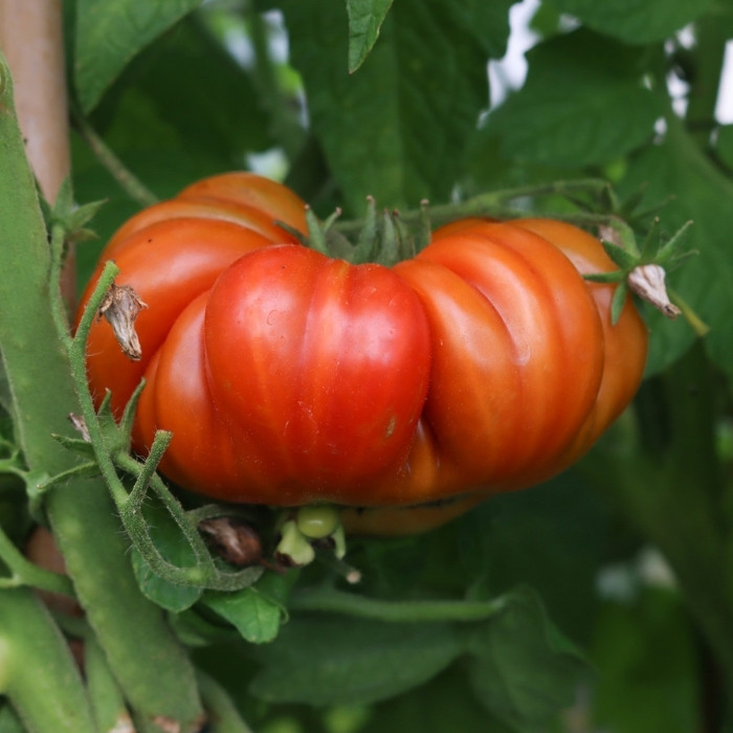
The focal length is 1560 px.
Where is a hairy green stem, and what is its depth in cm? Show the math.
Position in the image: (140, 470)
Edges: (52, 238), (191, 583)
Size in pixels = √((191 − 52)² + (583 − 238)²) = 372 px
Physical size ≈ 6.9 cm
Depth = focal length × physical size ÷ size in pixels = 1560 × 6.9 ÷ 372 = 28.9 cm
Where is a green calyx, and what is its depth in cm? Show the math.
Position in the image: (643, 267)
Edges: (607, 221), (701, 334)
Size in pixels = √((701 − 607)² + (334 − 221)²) = 147 px
Physical size ≈ 3.0 cm
Depth = focal length × physical size ÷ size in pixels = 1560 × 3.0 ÷ 147 = 31.8 cm
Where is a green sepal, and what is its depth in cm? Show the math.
Position in the image: (367, 235)
Edges: (361, 262), (373, 197)
Size in pixels = √((373 − 361)² + (262 − 197)²) = 66 px
Physical size ≈ 1.4 cm
Depth = focal length × physical size ÷ size in pixels = 1560 × 1.4 ÷ 66 = 33.1 cm
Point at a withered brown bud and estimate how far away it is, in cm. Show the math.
Position in the image: (124, 317)
Edges: (113, 283), (133, 360)
Size in pixels = √((133 − 113)² + (360 − 283)²) = 80 px
Physical size ≈ 1.5 cm
Depth = focal length × physical size ÷ size in pixels = 1560 × 1.5 ÷ 80 = 29.2 cm
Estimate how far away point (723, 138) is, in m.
0.416
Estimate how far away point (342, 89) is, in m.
0.397
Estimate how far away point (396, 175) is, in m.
0.392
